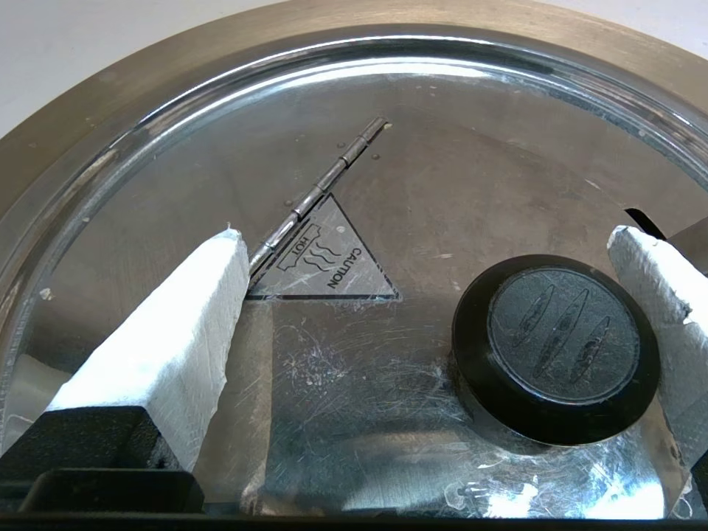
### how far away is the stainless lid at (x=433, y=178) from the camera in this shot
About 14.9 centimeters from the camera.

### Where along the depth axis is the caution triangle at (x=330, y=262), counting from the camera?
The caution triangle at (x=330, y=262) sits about 13.5 centimeters away.

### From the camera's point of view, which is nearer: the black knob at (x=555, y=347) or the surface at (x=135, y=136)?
Pretty sure it's the black knob at (x=555, y=347).

